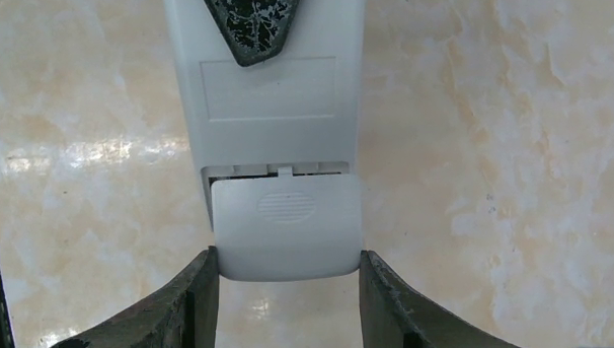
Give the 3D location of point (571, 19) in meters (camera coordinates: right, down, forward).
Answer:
(0.153, -0.089, 0.257)

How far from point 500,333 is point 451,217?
0.079 metres

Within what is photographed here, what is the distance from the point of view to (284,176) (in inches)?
5.60

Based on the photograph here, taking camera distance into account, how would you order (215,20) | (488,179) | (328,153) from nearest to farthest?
1. (215,20)
2. (328,153)
3. (488,179)

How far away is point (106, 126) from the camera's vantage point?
0.217 meters

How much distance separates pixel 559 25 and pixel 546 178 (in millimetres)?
87

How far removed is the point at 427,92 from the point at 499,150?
0.055 meters

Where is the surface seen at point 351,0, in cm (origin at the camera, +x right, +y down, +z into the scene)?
(1.1, -4.5, 11.6)

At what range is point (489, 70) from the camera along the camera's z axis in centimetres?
25.0

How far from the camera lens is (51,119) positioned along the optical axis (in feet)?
0.698

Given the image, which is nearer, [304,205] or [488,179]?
[304,205]

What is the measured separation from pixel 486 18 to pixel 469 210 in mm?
107

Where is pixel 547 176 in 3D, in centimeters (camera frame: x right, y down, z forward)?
(14.2, 0.1, 25.8)

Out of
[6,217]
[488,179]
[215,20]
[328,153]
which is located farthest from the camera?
[488,179]

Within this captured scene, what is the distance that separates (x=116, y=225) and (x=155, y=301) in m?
0.137

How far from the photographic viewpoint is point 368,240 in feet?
0.791

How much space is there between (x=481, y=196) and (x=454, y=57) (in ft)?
0.261

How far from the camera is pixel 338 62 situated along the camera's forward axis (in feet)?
0.407

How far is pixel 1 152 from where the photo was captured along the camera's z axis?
8.24 inches

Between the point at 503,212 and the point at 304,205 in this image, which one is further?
the point at 503,212

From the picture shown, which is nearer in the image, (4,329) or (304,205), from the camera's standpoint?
(304,205)

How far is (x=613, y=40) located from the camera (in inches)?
10.33

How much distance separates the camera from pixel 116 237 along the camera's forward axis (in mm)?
219
